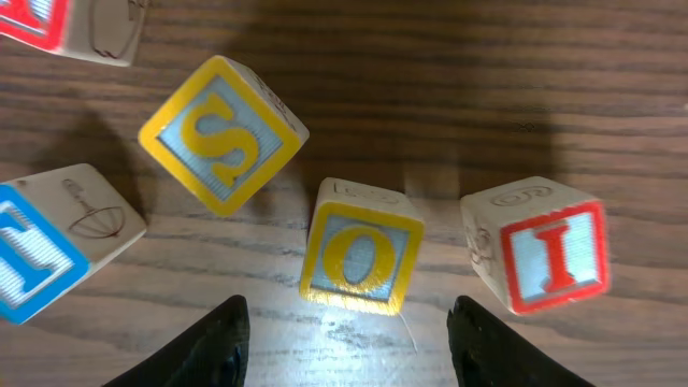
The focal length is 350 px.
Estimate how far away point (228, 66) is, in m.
0.08
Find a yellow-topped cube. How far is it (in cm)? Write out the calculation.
Location: (223, 134)
Endpoints: (178, 90), (268, 179)
Size in the image = √((268 - 178)² + (179 - 90)²) = 127 px
Actual size ≈ 3.0 cm
Distance = focal length × actual size / size in the image = 350 × 3.0 / 127 = 8.3 cm
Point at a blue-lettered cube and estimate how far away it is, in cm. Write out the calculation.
Location: (70, 224)
Endpoints: (10, 182), (80, 280)
Size in the image = √((80 - 10)² + (280 - 182)²) = 120 px
Actual size ≈ 3.0 cm
Distance = focal length × actual size / size in the image = 350 × 3.0 / 120 = 8.8 cm
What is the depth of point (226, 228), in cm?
12.3
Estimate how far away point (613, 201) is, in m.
0.13
